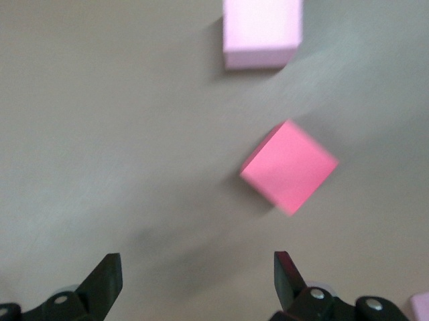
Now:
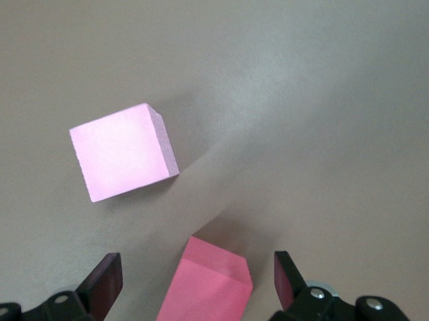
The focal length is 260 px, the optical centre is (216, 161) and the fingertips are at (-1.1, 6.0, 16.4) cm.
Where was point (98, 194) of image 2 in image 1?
[234, 40]
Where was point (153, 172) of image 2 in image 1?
[285, 38]
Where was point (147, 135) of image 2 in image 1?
[292, 2]
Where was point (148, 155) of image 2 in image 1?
[286, 20]
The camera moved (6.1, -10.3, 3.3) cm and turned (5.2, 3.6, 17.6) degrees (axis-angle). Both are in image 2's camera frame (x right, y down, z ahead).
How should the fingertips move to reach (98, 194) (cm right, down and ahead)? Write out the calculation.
Match in image 1: (234, 40)
Lens distortion: small
Corrected for the turn = (234, 40) rotated by (-5.2, -3.6, -17.6) degrees = (185, 70)
Shift in y = 70 - 194 = -124 px
Pixels from centre = 70 - 161 = -91 px
Depth = (focal length * move down - pixels from centre * move ahead) / shift = (260 * (-10.3) - (-91) * 3.3) / (-124) = (-2678 - (-300.3)) / (-124) = -2377.7 / (-124) = 19.2 cm
Right of the camera = (x - centre x) * depth / focal length = (98 - 216) * 19.2 / 260 = -8.7 cm
Down from the camera = (y - centre y) * depth / focal length = (194 - 161) * 19.2 / 260 = 2.4 cm
From the fingertips = (right, down, depth) - fingertips = (-8.7, 2.4, 19.2) - (-1.1, 6.0, 16.4) = (-7.6, -3.6, 2.8) cm
Between the fingers? no
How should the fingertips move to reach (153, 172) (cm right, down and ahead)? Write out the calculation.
Match in image 1: (285, 38)
Lens distortion: small
Corrected for the turn = (285, 38) rotated by (-5.2, -3.6, -17.6) degrees = (231, 55)
Shift in y = 55 - 172 = -117 px
Pixels from centre = 55 - 161 = -106 px
Depth = (focal length * move down - pixels from centre * move ahead) / shift = (260 * (-10.3) - (-106) * 3.3) / (-117) = (-2678 - (-349.8)) / (-117) = -2328.2 / (-117) = 19.9 cm
Right of the camera = (x - centre x) * depth / focal length = (153 - 216) * 19.9 / 260 = -4.8 cm
Down from the camera = (y - centre y) * depth / focal length = (172 - 161) * 19.9 / 260 = 0.8 cm
From the fingertips = (right, down, depth) - fingertips = (-4.8, 0.8, 19.9) - (-1.1, 6.0, 16.4) = (-3.7, -5.2, 3.5) cm
Between the fingers? no
